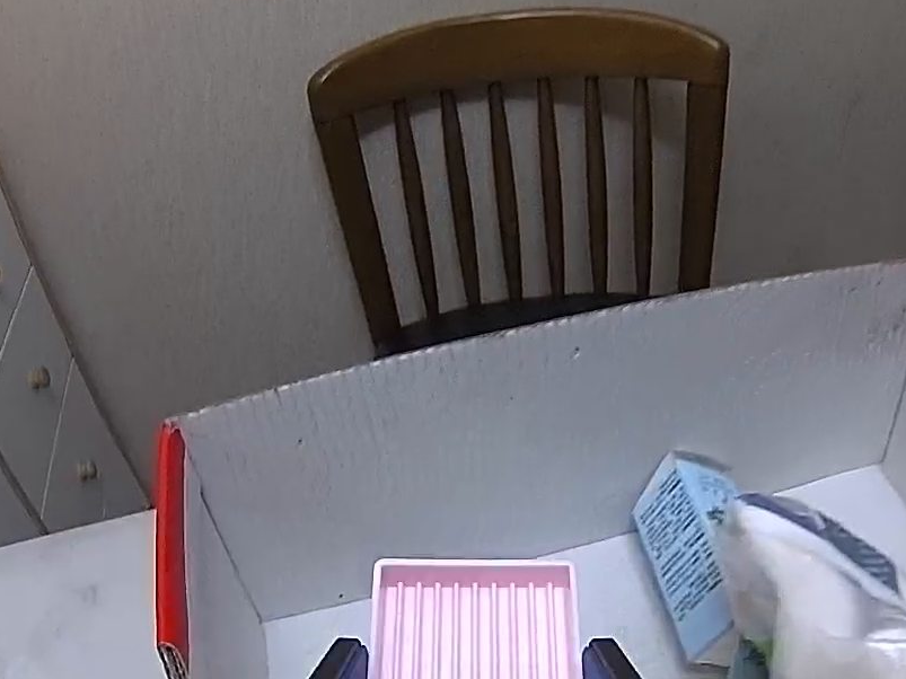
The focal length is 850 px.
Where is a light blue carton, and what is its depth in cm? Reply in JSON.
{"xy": [687, 541], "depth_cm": 29.1}
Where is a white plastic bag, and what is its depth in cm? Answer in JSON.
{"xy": [834, 609], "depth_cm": 19.4}
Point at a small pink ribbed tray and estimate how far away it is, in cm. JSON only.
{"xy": [475, 662], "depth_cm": 15.8}
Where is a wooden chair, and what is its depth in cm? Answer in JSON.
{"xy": [524, 181], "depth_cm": 97.0}
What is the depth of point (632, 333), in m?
0.270
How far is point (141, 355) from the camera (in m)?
1.016
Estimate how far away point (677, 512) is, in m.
0.298
